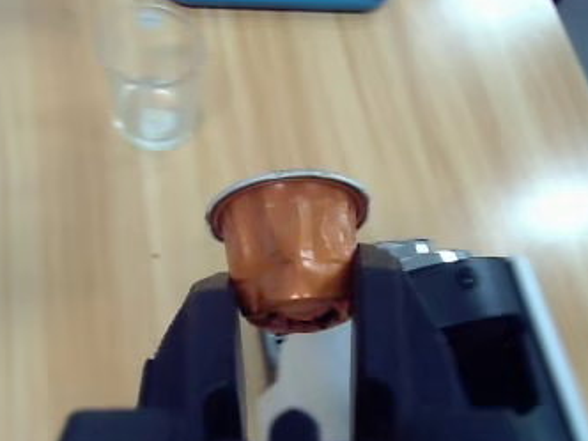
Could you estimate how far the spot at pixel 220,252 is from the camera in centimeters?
I'd say 42 centimetres.
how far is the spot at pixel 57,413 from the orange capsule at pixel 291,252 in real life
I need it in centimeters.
approx 31 centimetres
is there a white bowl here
no
